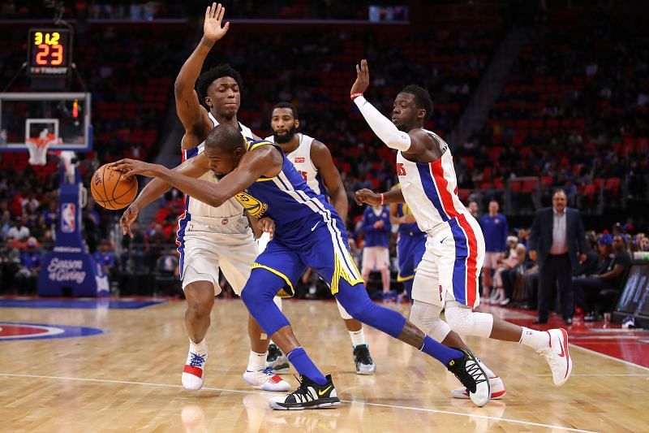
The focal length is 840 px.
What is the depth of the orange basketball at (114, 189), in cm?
468.0
